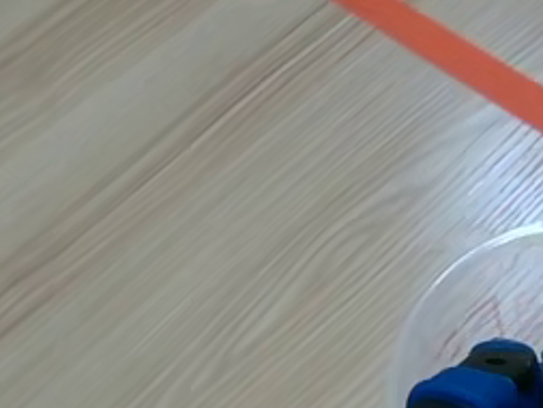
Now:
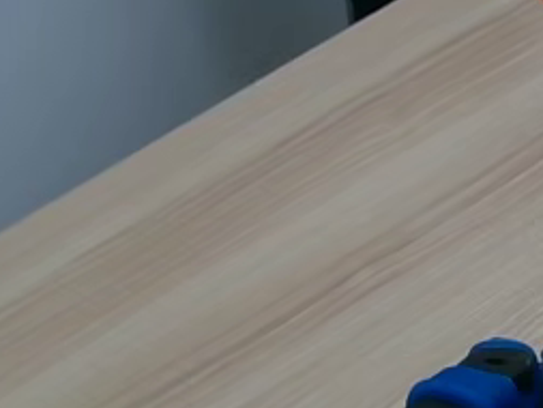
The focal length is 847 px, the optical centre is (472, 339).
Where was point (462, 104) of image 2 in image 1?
[115, 58]
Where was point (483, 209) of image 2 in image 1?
[157, 189]
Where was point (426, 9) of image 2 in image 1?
out of view
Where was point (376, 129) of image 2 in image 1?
[5, 104]
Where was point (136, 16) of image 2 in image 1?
out of view
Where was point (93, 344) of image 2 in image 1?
out of view
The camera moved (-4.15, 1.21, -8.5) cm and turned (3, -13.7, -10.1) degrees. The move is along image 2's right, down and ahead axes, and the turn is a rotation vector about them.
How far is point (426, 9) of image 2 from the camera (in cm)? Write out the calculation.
In image 1: out of view, so can't triangulate
Depth ≈ 59.7 cm
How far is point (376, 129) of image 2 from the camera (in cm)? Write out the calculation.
In image 1: (5, 104)
Lens distortion: too large to triangulate
Depth ≈ 53.8 cm
